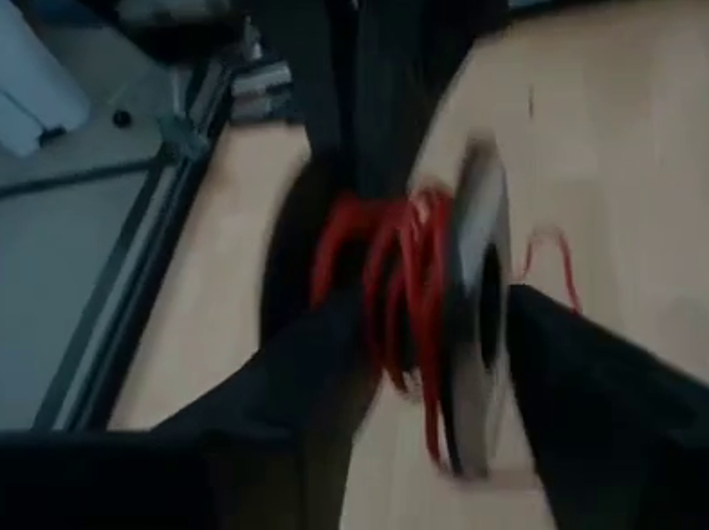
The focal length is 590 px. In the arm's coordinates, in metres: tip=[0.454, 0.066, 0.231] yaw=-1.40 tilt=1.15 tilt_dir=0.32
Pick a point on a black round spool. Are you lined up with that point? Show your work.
Black round spool: at (475, 374)
Going straight down, the gripper lands at: (438, 312)
Offset right in the picture ≈ 0.005 m
Offset up in the picture ≈ -0.013 m
Picture right, in the arm's axes = (cos(yaw), sin(yaw)) = (cos(-1.40), sin(-1.40)) = (0.170, -0.985)
Picture up, in the arm's axes = (-sin(yaw), cos(yaw)) = (0.985, 0.170)
Move = offset right × picture right + offset up × picture up = 0.005 × (0.170, -0.985) + (-0.013) × (0.985, 0.170) = (-0.012, -0.007) m
Goal = tip + move = (0.454, 0.066) + (-0.012, -0.007) = (0.442, 0.059) m
Distance to move = √((-0.012)² + (-0.007)²) = 0.014 m
Lined up (within 0.02 m)? 0.014 < 0.02, so yes
